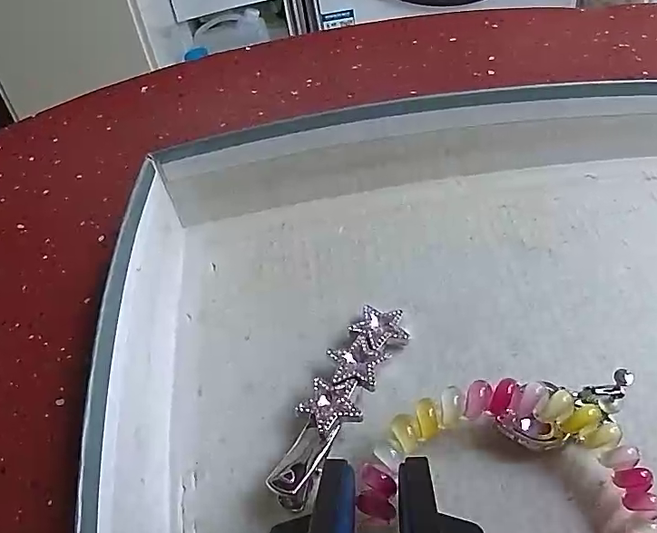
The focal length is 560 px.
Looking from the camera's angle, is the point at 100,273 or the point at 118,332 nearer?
the point at 118,332

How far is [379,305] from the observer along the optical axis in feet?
0.550

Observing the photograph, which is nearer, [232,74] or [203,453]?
[203,453]

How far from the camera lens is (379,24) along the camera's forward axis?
311 mm

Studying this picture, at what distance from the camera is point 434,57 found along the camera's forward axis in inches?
10.86

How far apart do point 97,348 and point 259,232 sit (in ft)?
0.266

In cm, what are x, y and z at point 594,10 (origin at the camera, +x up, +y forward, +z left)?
(17.1, 30.6, -16.6)

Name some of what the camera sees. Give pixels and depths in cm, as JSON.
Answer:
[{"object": "silver star-studded hair clip", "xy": [347, 388], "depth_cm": 14.7}]

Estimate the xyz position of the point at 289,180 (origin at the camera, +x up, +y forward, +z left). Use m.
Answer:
(0.031, 0.198, 0.014)

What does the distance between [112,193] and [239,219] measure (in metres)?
0.076

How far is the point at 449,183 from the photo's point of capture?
0.200 m

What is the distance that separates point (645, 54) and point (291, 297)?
24.3 centimetres

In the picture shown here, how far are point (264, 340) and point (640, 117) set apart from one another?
16.0 cm

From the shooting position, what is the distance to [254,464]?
0.460ft

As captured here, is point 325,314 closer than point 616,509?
No

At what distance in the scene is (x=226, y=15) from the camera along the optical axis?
1.081 metres

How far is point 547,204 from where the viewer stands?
0.609 ft

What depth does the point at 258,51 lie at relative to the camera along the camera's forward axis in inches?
12.08
